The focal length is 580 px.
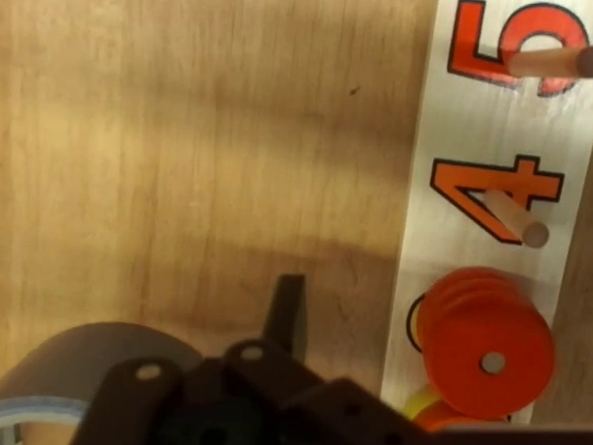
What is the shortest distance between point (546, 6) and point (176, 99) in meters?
0.120

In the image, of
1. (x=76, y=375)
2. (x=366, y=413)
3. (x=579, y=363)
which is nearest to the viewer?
(x=366, y=413)

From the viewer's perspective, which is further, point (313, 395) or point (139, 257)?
point (139, 257)

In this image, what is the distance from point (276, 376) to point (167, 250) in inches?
4.20

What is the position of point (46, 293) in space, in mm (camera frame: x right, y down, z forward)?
(-87, 25, 214)

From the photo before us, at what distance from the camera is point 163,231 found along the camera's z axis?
204mm

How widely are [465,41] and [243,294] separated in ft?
0.369

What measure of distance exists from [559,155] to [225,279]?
0.120 metres

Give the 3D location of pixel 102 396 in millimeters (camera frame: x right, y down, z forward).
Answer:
(-33, 30, 105)

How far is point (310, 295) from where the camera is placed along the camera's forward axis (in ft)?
0.671

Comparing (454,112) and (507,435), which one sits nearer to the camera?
(507,435)

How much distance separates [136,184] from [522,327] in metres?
0.131

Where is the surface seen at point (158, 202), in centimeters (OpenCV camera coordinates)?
(-4.6, -0.7, 20.1)

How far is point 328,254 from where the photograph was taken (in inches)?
7.87

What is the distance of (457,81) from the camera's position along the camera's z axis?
180 millimetres

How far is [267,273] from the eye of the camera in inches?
8.03

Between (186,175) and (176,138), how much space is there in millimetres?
12

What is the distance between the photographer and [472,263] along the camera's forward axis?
19.5cm

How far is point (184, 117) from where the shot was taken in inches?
7.57

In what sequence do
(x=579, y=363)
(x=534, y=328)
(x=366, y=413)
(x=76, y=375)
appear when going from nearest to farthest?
(x=366, y=413) → (x=534, y=328) → (x=76, y=375) → (x=579, y=363)

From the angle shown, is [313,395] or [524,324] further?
[524,324]

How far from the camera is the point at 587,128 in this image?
0.588ft

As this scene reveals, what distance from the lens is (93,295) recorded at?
0.213m
